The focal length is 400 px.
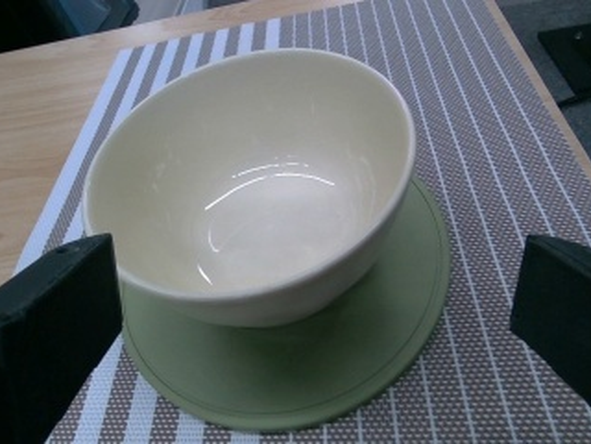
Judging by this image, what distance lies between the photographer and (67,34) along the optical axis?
4.396ft

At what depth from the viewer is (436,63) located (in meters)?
0.263

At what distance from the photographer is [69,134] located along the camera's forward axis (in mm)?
296

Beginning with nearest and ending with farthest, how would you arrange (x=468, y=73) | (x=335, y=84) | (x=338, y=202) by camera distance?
1. (x=335, y=84)
2. (x=338, y=202)
3. (x=468, y=73)

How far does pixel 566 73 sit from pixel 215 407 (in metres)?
1.388

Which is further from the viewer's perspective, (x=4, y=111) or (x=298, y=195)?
(x=4, y=111)

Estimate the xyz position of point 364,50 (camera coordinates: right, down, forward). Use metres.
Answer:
(0.049, -0.121, 0.286)

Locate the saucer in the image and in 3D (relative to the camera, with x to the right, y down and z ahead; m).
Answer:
(353,352), at (0.023, 0.051, 0.159)

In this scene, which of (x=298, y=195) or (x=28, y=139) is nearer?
(x=298, y=195)

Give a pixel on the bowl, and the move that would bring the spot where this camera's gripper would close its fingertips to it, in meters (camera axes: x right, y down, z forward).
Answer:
(261, 174), offset (-0.022, -0.030, 0.092)

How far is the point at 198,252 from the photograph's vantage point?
0.189 metres

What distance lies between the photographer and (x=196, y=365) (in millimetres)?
167

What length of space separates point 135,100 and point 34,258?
142mm

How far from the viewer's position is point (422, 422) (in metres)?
0.145

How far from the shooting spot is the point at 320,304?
0.447 feet

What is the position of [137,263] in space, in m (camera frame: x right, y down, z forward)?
(-0.060, 0.016, 0.151)

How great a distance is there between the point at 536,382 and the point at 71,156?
0.298 meters

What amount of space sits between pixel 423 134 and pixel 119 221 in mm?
167

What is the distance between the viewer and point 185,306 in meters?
0.117
